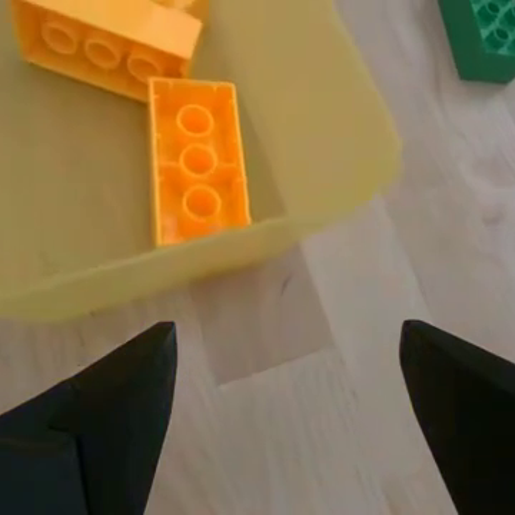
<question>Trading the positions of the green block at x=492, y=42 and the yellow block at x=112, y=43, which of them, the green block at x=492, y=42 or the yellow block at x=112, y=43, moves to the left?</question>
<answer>the green block</answer>
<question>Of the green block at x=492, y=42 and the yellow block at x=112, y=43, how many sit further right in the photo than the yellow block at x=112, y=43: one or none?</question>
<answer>one</answer>
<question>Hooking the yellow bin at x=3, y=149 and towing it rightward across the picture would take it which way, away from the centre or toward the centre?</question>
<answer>toward the centre</answer>
